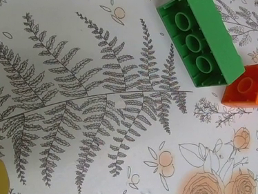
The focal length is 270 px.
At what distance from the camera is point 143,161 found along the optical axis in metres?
0.174

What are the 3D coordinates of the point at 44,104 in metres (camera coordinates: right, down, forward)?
(-0.046, 0.004, 0.148)

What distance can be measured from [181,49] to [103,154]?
0.088 meters

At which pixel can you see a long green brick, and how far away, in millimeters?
(201, 38), 168 millimeters

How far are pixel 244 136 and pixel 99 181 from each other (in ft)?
0.403

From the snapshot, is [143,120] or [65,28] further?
[143,120]

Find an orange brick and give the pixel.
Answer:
[254, 87]

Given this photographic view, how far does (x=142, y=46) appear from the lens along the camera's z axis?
176 mm

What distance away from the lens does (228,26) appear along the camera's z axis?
0.211 meters

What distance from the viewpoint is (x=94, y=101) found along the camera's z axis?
0.161 meters

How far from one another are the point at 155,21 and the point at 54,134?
99mm

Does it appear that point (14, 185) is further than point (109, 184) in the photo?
No

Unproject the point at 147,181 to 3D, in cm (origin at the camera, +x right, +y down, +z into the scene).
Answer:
(1.2, 5.3, 17.5)

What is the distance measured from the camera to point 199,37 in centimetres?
16.7

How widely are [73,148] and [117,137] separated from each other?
27 mm

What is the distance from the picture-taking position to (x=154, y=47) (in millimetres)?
180

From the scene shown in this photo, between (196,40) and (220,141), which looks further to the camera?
(220,141)

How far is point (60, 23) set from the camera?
0.152 meters

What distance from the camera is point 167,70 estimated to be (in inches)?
7.26
